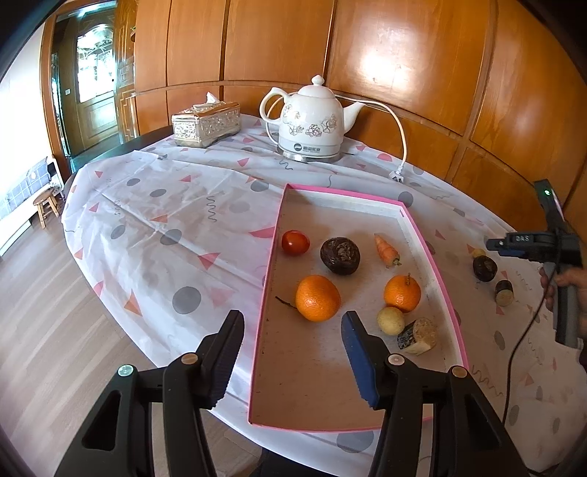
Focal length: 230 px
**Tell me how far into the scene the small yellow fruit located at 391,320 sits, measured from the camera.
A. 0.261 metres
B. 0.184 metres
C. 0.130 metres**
B

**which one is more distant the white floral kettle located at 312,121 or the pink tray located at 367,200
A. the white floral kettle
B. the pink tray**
A

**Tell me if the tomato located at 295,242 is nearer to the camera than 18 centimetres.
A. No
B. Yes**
A

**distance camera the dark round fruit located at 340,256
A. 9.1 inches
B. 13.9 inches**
A

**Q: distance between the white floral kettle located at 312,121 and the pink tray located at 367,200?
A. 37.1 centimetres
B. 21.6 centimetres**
B

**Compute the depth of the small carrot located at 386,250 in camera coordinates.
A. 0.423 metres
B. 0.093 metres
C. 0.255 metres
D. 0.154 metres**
C

